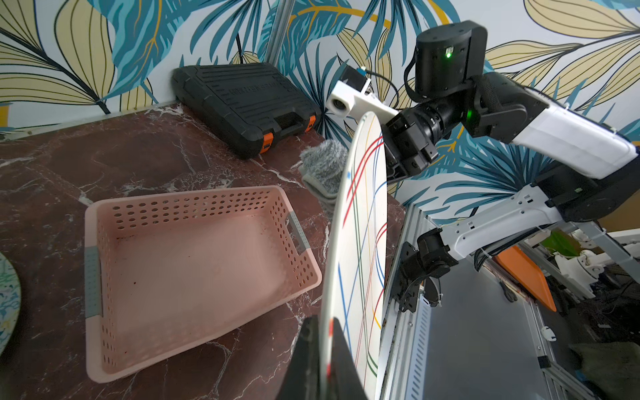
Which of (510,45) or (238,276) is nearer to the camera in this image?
(238,276)

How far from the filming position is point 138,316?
31.8 cm

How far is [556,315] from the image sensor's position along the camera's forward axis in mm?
868

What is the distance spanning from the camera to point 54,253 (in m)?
0.32

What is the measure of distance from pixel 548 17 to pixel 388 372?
79.1 centimetres

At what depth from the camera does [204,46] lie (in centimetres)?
60.6

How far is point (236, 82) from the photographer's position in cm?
64.1

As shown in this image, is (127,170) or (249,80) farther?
(249,80)

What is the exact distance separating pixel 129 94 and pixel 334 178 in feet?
1.88

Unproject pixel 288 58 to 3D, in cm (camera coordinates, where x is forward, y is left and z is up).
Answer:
(82.0, 11.2, 48.2)

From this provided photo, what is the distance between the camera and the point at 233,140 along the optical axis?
1.816ft

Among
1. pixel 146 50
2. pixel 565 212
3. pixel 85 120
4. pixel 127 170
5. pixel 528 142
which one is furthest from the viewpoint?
pixel 146 50

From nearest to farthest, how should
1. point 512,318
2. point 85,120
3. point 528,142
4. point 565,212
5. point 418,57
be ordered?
point 418,57 < point 528,142 < point 565,212 < point 85,120 < point 512,318

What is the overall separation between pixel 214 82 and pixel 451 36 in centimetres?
55.8

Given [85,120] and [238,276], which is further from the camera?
[85,120]

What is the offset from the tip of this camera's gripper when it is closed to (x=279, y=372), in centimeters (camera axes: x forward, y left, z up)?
(26.4, 6.3, -21.0)

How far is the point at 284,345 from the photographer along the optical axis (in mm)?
384

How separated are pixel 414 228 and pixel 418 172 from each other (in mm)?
572

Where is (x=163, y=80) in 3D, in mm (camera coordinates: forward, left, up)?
(569, 397, 283)

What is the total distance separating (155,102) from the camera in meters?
0.58

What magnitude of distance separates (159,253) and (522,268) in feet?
4.07

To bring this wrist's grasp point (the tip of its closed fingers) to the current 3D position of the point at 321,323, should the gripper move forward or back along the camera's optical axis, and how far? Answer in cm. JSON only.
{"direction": "back", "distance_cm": 1.7}

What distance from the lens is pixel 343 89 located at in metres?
0.27

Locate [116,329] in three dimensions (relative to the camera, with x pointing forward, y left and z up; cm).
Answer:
(29.7, 27.0, -16.2)

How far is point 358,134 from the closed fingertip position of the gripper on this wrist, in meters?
0.09

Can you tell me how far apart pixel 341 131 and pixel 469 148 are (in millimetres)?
424

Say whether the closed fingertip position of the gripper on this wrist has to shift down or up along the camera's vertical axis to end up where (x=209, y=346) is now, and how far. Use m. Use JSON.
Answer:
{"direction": "down", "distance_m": 0.157}
